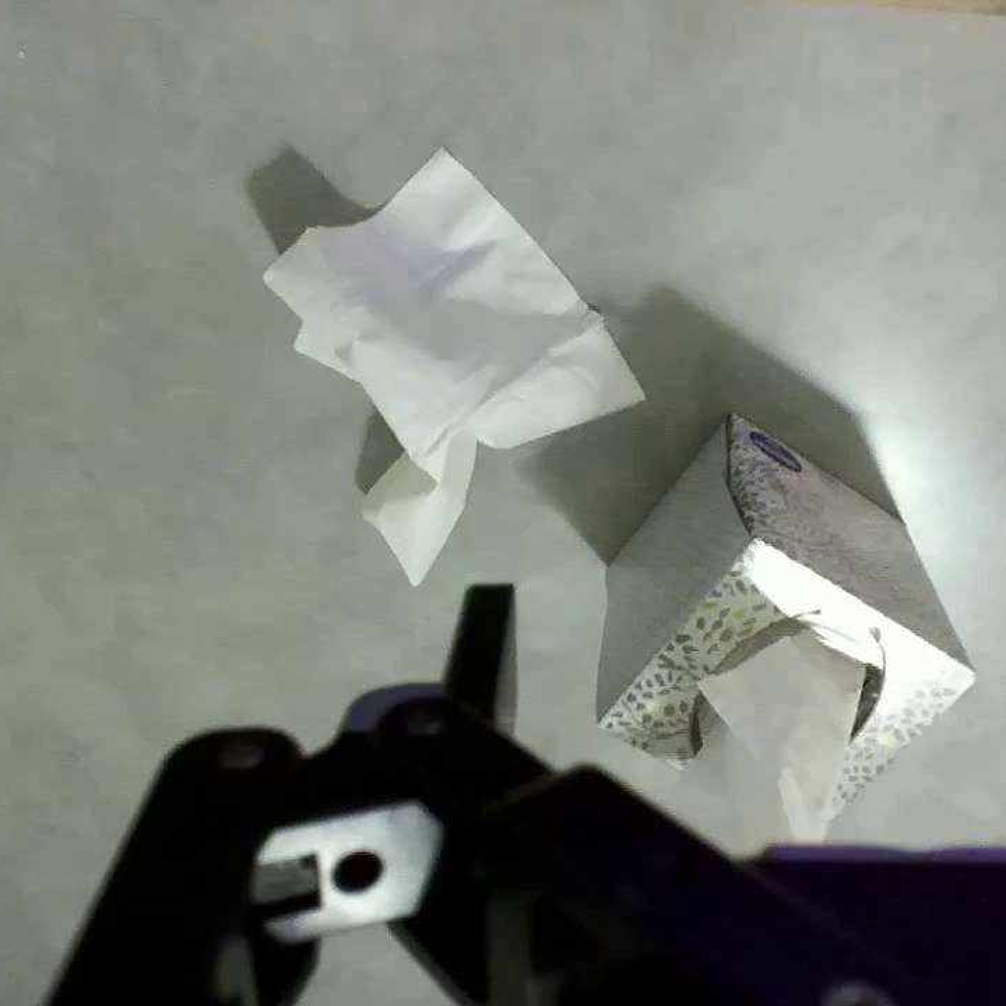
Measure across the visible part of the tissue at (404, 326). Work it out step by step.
True size: about 12.2 cm
Endpoints: (324, 228), (504, 447)
Size in pixels = sqrt((504 - 324)^2 + (447 - 228)^2) = 283 px
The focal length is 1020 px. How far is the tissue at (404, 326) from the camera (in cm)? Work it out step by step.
Depth = focal length * true size / size in pixels = 1020 * 12.2 / 283 = 44.0 cm
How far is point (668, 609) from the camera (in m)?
0.420
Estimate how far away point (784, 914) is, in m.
0.077
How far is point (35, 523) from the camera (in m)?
0.558
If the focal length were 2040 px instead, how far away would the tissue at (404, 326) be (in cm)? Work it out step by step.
Depth = focal length * true size / size in pixels = 2040 * 12.2 / 283 = 87.9 cm
